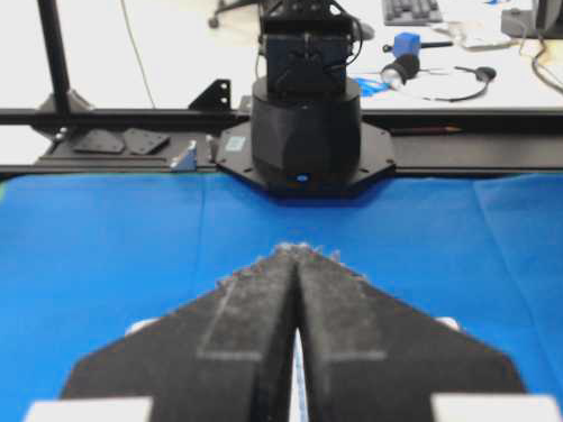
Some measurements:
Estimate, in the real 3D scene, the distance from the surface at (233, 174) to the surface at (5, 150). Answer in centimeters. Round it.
It's about 29 cm.

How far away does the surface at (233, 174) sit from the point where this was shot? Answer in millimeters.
I'd say 783 mm.

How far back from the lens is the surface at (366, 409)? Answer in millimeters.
Looks like 73 mm.

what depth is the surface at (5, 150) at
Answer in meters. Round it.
Roughly 0.87 m.

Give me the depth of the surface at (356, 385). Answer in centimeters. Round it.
I'd say 8 cm.

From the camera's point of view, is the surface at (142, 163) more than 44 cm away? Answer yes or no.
Yes.

